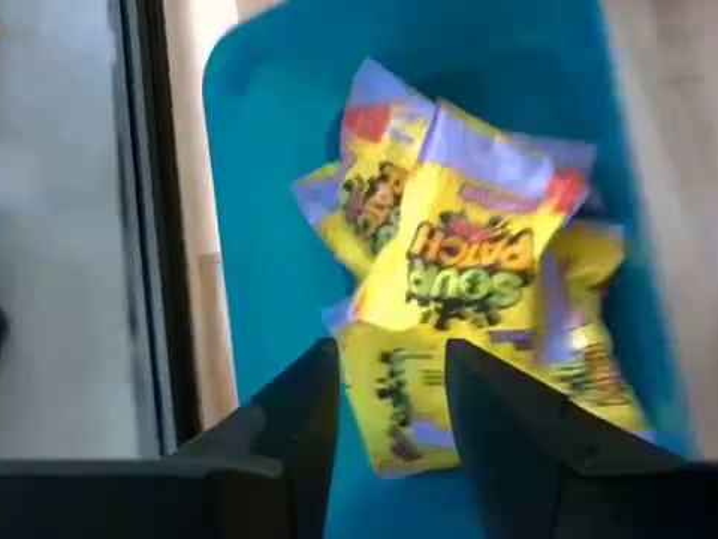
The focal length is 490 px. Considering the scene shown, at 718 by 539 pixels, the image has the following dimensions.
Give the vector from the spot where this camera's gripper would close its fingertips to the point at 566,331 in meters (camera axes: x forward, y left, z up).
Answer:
(0.036, -0.054, 0.001)

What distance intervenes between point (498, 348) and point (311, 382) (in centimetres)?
8.2

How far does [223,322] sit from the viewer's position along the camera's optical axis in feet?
0.822

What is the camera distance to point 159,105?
268mm

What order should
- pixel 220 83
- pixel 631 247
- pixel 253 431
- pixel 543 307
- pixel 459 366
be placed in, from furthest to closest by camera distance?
pixel 220 83 > pixel 543 307 > pixel 631 247 > pixel 459 366 > pixel 253 431

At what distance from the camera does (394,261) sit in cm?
15.5

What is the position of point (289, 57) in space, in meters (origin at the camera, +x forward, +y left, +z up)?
(0.180, 0.026, 0.079)

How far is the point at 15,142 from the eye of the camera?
6.161ft

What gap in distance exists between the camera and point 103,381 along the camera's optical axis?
5.185 feet

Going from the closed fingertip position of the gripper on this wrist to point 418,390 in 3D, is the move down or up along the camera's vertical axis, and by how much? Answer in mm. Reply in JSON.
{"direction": "down", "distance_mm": 25}

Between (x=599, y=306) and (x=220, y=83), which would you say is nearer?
(x=599, y=306)

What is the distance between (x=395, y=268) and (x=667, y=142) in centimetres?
10.3

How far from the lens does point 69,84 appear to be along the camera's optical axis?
67.79 inches

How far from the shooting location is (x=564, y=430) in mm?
65

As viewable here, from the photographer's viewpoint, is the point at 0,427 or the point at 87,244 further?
the point at 0,427

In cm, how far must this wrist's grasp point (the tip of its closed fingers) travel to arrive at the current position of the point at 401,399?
8.3

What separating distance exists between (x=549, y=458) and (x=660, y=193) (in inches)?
5.46

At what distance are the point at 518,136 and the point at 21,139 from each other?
2.225 meters

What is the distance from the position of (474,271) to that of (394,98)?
7.8cm

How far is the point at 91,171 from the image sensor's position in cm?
164.9

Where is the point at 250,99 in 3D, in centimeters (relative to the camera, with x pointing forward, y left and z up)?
(18.6, 4.2, 6.5)

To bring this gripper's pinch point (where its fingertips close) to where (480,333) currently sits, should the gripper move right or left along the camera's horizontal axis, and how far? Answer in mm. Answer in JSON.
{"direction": "right", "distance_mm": 28}

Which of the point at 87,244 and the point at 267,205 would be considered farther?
the point at 87,244

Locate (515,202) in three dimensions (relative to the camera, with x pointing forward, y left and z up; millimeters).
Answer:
(147, -47, 20)

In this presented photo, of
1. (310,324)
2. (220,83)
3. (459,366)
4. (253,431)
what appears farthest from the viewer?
(310,324)

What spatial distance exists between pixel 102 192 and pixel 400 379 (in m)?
1.707

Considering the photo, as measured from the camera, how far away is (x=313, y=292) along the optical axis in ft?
0.664
